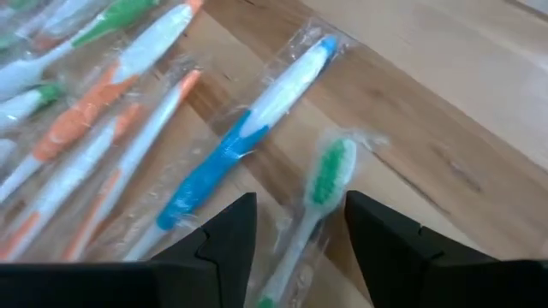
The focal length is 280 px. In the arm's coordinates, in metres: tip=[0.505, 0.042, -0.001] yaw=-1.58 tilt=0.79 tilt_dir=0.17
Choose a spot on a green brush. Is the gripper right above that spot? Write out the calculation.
Green brush: at (316, 198)
Where the gripper would land: (306, 200)
Gap right in the picture ≈ 0.004 m
Gap up in the picture ≈ 0.000 m
Picture right, in the arm's axes = (cos(yaw), sin(yaw)) = (cos(-1.58), sin(-1.58)) = (-0.009, -1.000)
Picture up, in the arm's axes = (-sin(yaw), cos(yaw)) = (1.000, -0.009)
Move = gap right × picture right + gap up × picture up = 0.004 × (-0.009, -1.000) + 0.000 × (1.000, -0.009) = (0.000, -0.004) m
Goal = tip + move = (0.505, 0.042) + (0.000, -0.004) = (0.505, 0.038) m
Distance to move = √(0.000² + (-0.004)²) = 0.004 m
Lined up (within 0.02 m)? 0.004 < 0.02, so yes
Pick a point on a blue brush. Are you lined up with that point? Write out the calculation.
Blue brush: at (237, 142)
Where the gripper would land: (306, 200)
Gap right in the picture ≈ -0.028 m
Gap up in the picture ≈ 0.027 m
Picture right, in the arm's axes = (cos(yaw), sin(yaw)) = (cos(-1.58), sin(-1.58)) = (-0.009, -1.000)
Picture up, in the arm's axes = (-sin(yaw), cos(yaw)) = (1.000, -0.009)
Move = gap right × picture right + gap up × picture up = -0.028 × (-0.009, -1.000) + 0.027 × (1.000, -0.009) = (0.027, 0.028) m
Goal = tip + move = (0.505, 0.042) + (0.027, 0.028) = (0.532, 0.070) m
Distance to move = √(0.027² + 0.028²) = 0.039 m
Lined up (within 0.02 m)? 0.039 ≥ 0.02, so no
